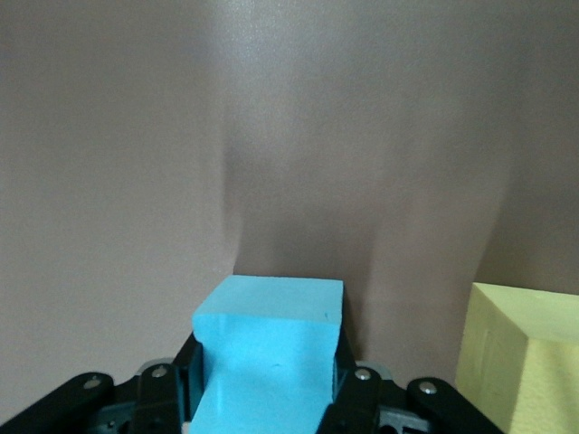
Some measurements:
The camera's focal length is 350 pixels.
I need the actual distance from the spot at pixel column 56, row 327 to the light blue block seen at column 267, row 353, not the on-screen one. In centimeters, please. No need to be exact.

15

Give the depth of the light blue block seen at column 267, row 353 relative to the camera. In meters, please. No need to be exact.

0.13

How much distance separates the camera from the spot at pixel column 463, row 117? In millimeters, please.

170

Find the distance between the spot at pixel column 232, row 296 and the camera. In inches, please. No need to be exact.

6

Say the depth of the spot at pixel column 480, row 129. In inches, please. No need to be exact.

7

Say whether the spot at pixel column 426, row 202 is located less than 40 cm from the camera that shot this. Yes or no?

yes

